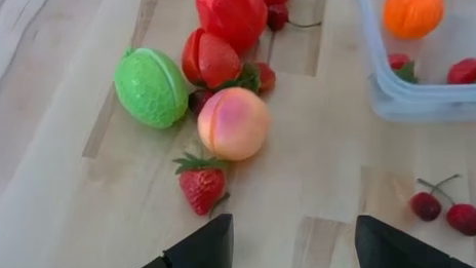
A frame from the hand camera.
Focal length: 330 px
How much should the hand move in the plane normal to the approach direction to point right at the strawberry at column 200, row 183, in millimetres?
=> left 56mm, down 32mm
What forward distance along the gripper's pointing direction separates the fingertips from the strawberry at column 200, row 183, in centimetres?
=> 11.7cm
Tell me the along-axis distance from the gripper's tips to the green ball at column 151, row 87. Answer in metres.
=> 0.150m
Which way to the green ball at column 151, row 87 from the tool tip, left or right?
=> left
